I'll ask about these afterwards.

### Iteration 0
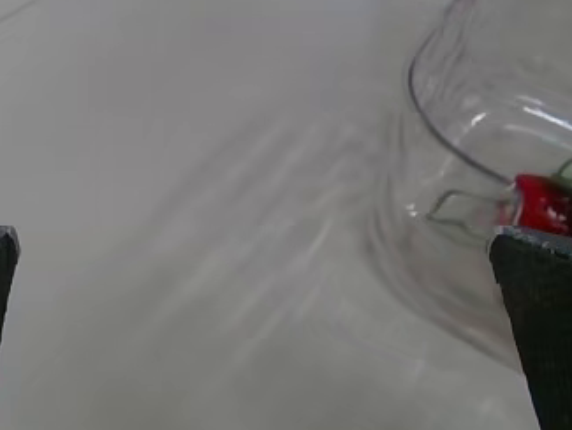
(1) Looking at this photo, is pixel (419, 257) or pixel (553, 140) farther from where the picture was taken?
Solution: pixel (553, 140)
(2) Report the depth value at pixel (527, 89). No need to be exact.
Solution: 34 centimeters

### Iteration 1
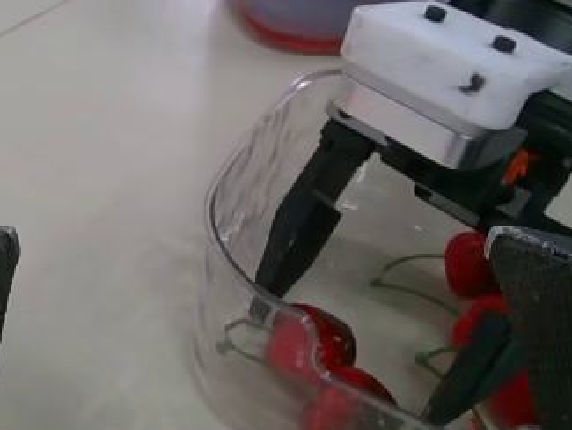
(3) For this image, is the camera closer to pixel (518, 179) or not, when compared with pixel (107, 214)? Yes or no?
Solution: yes
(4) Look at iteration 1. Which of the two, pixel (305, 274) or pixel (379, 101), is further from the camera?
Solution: pixel (305, 274)

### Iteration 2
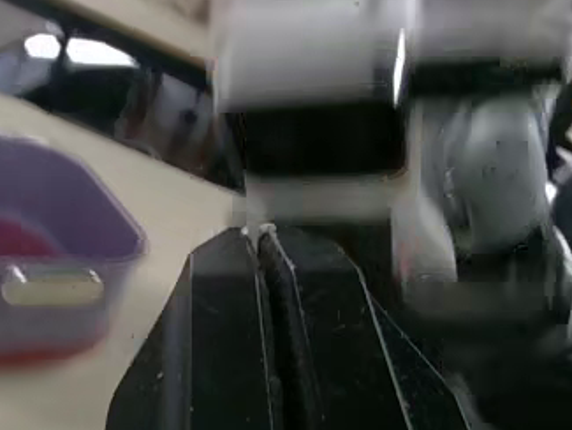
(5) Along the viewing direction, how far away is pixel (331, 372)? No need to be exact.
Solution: 6 centimeters

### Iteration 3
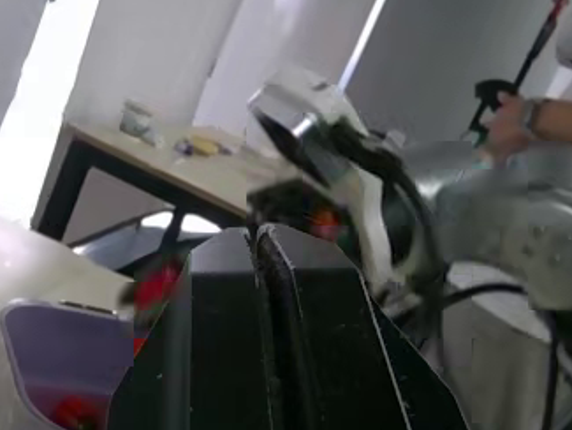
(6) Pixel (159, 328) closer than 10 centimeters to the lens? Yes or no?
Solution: yes
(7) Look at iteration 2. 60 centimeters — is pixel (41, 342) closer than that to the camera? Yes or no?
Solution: yes
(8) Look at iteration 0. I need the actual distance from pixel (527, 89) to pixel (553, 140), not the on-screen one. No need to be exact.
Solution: 3 centimeters
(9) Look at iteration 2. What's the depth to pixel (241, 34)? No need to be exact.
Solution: 14 centimeters
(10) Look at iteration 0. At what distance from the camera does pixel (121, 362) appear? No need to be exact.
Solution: 21 centimeters
